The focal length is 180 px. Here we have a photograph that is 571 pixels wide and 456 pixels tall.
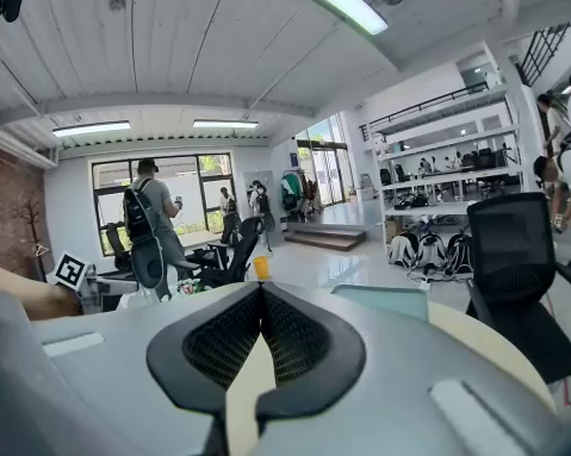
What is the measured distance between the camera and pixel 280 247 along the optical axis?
4086 millimetres

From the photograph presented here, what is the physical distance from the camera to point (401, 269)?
213.6cm

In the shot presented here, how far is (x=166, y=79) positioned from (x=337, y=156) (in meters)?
5.55

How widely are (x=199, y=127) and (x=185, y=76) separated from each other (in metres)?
1.76

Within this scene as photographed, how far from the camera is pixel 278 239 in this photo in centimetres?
464.8

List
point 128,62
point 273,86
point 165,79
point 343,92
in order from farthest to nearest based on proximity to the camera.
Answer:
point 343,92, point 273,86, point 165,79, point 128,62

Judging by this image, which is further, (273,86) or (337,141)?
(337,141)

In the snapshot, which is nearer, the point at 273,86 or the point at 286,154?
the point at 273,86

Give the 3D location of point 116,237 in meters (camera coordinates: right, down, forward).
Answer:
(-2.856, 0.303, 2.327)

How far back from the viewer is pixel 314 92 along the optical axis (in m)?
2.62

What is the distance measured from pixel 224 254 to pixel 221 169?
3.29m

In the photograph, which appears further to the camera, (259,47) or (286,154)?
(286,154)

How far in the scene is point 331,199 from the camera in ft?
19.60

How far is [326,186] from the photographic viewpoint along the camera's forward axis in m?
5.77

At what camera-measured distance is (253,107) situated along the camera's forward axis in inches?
98.33

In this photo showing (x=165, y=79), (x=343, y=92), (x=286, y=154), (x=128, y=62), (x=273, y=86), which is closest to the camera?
(x=128, y=62)

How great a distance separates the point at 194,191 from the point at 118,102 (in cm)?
281.7

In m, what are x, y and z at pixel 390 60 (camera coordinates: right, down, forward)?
(1.579, -2.215, 1.673)

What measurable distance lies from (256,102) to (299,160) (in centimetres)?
298.2

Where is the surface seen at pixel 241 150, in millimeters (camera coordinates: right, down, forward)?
(-1176, -2081, 4425)

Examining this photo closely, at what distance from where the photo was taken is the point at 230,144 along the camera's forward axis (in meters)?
4.16

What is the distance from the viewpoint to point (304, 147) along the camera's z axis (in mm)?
5182

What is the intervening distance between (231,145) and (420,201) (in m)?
4.27
